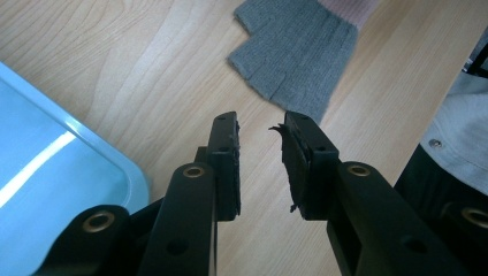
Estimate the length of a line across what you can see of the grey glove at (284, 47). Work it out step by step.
Actual span ≈ 9.4 cm
Endpoints: (246, 30), (340, 73)
Span in the image = √((340 − 246)² + (73 − 30)²) = 103 px
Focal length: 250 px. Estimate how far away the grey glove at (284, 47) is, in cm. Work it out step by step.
Depth = focal length × actual span ÷ span in the image = 250 × 9.4 ÷ 103 = 22.8 cm
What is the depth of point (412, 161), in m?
0.245
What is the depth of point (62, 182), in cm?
17.6
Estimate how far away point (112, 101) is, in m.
0.190
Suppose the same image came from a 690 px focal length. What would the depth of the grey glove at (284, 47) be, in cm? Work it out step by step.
Depth = focal length × actual span ÷ span in the image = 690 × 9.4 ÷ 103 = 63.0 cm
